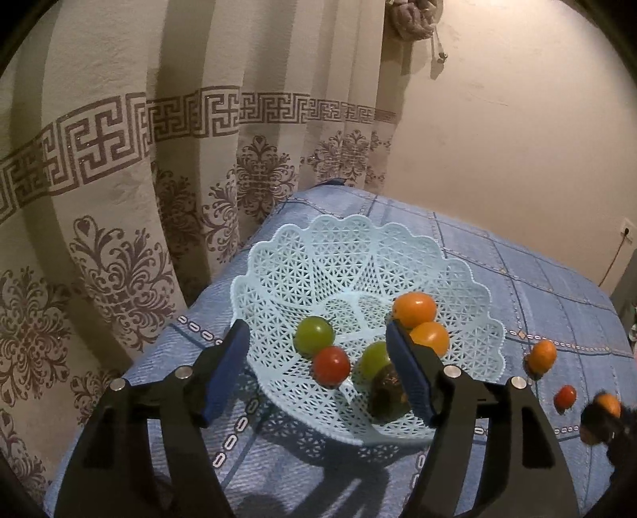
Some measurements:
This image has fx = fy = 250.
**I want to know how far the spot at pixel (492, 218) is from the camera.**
about 36.1 inches

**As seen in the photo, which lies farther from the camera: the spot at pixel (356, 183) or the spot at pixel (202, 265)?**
the spot at pixel (356, 183)

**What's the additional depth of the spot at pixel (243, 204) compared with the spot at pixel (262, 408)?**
about 9.7 inches

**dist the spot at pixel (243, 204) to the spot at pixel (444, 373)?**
about 15.2 inches

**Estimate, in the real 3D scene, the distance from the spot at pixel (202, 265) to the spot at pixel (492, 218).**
about 46.3 inches

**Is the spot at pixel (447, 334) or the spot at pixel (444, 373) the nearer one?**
the spot at pixel (444, 373)

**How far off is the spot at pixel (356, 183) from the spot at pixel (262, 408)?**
about 25.5 inches

